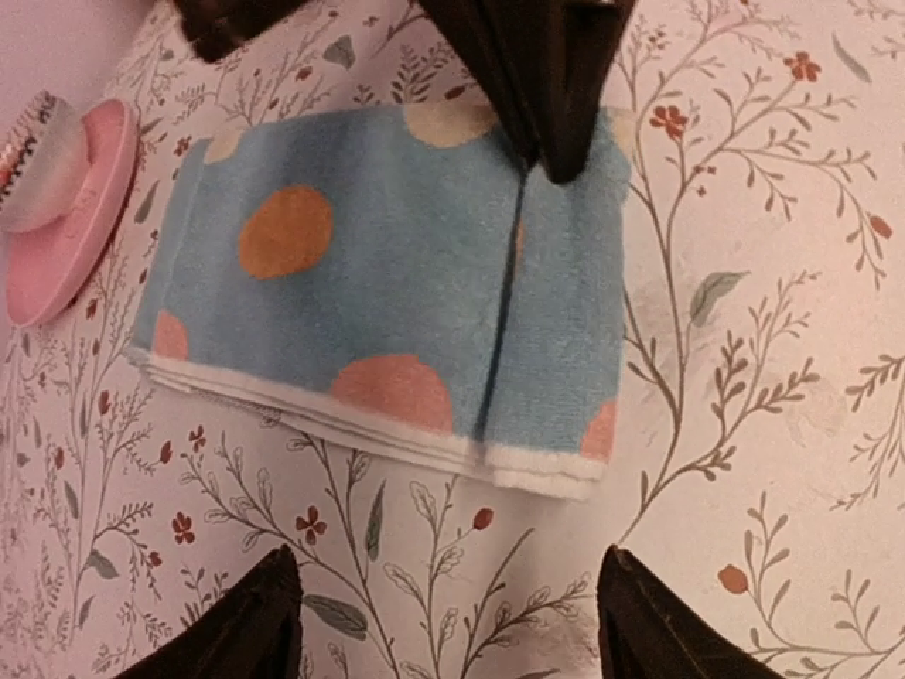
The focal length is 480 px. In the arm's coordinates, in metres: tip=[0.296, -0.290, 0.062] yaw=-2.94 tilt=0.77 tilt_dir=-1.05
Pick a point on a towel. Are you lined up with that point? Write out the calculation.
Towel: pixel (369, 275)
Where the gripper would land if lowered vertically: (503, 537)
Offset right in the image ≈ -0.043 m
Offset up in the image ≈ 0.090 m
Image right, in the arm's axes = (cos(yaw), sin(yaw)) = (cos(-2.94), sin(-2.94)) = (-0.980, -0.200)
Image up, in the arm's axes = (-sin(yaw), cos(yaw)) = (0.200, -0.980)
Move = offset right × image right + offset up × image up = -0.043 × (-0.980, -0.200) + 0.090 × (0.200, -0.980) = (0.060, -0.080) m
Goal = tip + move = (0.296, -0.290) + (0.060, -0.080) = (0.356, -0.370) m
Length of the move = √(0.060² + (-0.080)²) = 0.100 m
Lined up (within 0.02 m)? 0.100 ≥ 0.02, so no
